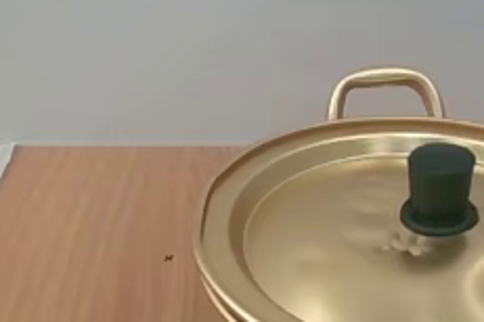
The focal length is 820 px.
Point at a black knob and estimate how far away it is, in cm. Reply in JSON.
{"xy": [436, 212], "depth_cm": 27.8}
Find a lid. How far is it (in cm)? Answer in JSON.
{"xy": [401, 249], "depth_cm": 27.0}
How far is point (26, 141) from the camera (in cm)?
47.6
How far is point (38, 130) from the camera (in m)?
0.47
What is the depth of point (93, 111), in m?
0.47
